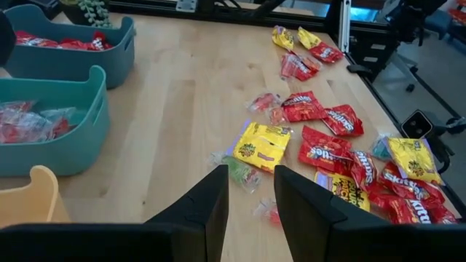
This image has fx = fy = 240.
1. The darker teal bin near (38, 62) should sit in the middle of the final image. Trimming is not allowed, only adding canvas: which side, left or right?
left
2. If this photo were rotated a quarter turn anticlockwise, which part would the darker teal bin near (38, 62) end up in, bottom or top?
bottom
